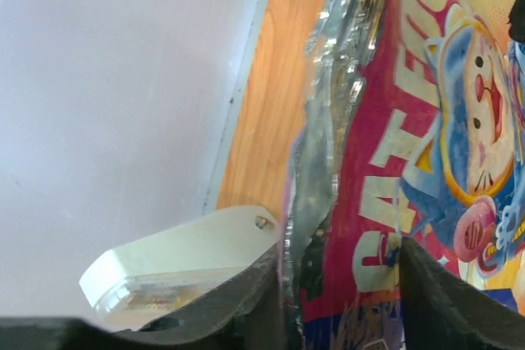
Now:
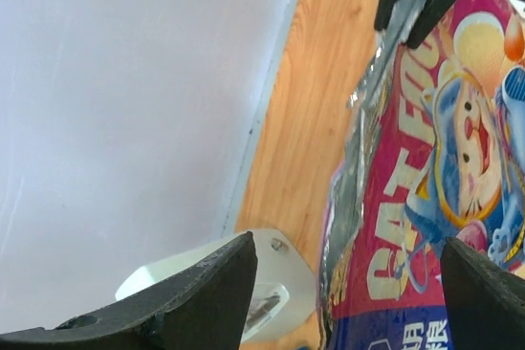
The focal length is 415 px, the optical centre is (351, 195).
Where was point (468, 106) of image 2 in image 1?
[479, 62]
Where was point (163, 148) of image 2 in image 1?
[132, 119]
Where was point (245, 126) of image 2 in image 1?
[225, 95]
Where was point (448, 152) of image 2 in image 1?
[455, 116]
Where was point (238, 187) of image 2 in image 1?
[219, 161]
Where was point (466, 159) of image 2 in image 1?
[476, 125]
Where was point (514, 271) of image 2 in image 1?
[522, 251]
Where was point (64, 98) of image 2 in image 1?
[10, 59]
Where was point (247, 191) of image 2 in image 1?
[228, 166]
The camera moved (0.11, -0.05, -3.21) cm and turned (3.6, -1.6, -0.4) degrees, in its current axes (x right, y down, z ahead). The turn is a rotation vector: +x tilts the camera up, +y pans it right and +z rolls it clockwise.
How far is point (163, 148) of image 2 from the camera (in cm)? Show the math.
Same point in image 1: (132, 119)
Lens distortion: small
Corrected for the turn = (132, 119) rotated by (-3.6, 1.6, 0.4) degrees = (149, 145)
Shift in x = 149 - 163 = -14 px
Pixels from centre = 149 - 351 = -202 px
Depth = (focal length × move right - pixels from centre × move ahead) / shift = (415 × 0.11 - (-202) × (-3.21)) / (-14) = (45.65 - 648.42) / (-14) = -602.77 / (-14) = 43.1 cm
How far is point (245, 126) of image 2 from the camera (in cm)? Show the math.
Same point in image 1: (225, 95)
Lens distortion: small
Corrected for the turn = (225, 95) rotated by (-3.6, 1.6, 0.4) degrees = (240, 122)
Shift in x = 240 - 245 = -5 px, too small to triangulate
Depth by eye ≈ 53.8 cm
